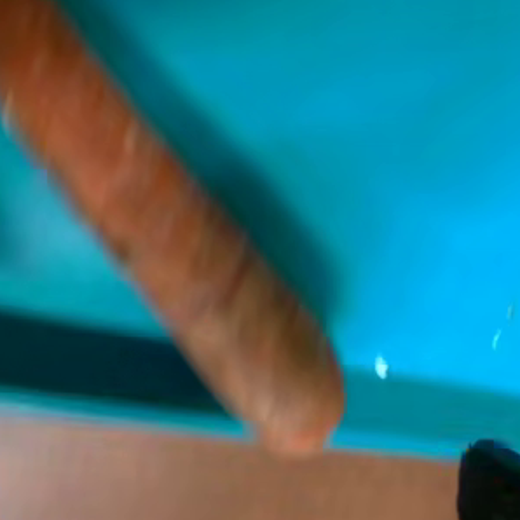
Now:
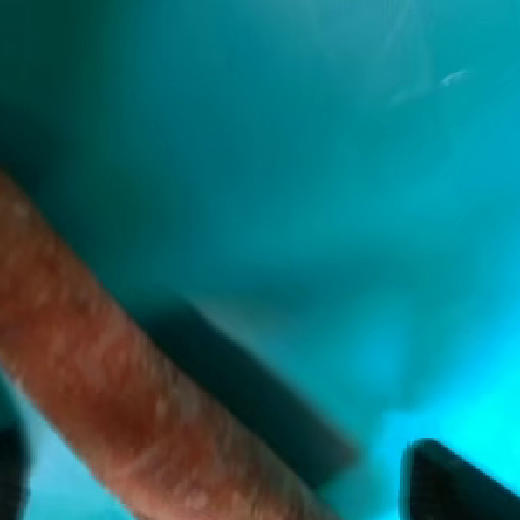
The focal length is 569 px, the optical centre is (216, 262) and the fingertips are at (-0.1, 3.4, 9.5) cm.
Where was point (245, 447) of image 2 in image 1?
[204, 194]
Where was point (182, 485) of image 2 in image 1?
[151, 209]
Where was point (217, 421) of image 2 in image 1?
[179, 167]
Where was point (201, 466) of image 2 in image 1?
[165, 197]
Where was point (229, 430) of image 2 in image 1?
[190, 177]
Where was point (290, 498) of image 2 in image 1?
[243, 248]
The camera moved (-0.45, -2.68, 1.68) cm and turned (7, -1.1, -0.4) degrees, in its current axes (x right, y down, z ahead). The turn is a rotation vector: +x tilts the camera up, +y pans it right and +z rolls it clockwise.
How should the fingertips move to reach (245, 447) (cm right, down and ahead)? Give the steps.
In image 1: (204, 194)
Lens distortion: small
Without the rotation = (204, 194) rotated by (-7, 1.1, 0.4) degrees = (215, 264)
Parallax in y = 264 − 447 = -183 px
Pixels from centre = 264 − 262 = 2 px
Depth = (focal length × move down − pixels from centre × move ahead) ÷ parallax = (569 × (-2.68) − 2 × 1.68) ÷ (-183) = (-1524.92 − 3.36) ÷ (-183) = -1528.28 ÷ (-183) = 8.4 cm
Right of the camera = (x − centre x) × depth ÷ focal length = (245 − 216) × 8.4 ÷ 569 = 0.4 cm
Down from the camera = (y − centre y) × depth ÷ focal length = (447 − 262) × 8.4 ÷ 569 = 2.7 cm
Offset = (right, down, depth) − fingertips = (0.4, 2.7, 8.4) − (-0.1, 3.4, 9.5) = (0.5, -0.7, -1.1) cm
Is that point where the fingertips would close? maybe
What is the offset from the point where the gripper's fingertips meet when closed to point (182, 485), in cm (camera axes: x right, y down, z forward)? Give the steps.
In image 1: (151, 209)
Lens distortion: small
Without the rotation = (151, 209) rotated by (-7, 1.1, 0.4) degrees = (162, 278)
Parallax in y = 278 − 485 = -207 px
Pixels from centre = 278 − 262 = 16 px
Depth = (focal length × move down − pixels from centre × move ahead) ÷ parallax = (569 × (-2.68) − 16 × 1.68) ÷ (-207) = (-1524.92 − 26.88) ÷ (-207) = -1551.8 ÷ (-207) = 7.5 cm
Right of the camera = (x − centre x) × depth ÷ focal length = (182 − 216) × 7.5 ÷ 569 = -0.4 cm
Down from the camera = (y − centre y) × depth ÷ focal length = (485 − 262) × 7.5 ÷ 569 = 2.9 cm
Offset = (right, down, depth) − fingertips = (-0.4, 2.9, 7.5) − (-0.1, 3.4, 9.5) = (-0.3, -0.5, -2.0) cm
Is that point where the fingertips would close? maybe
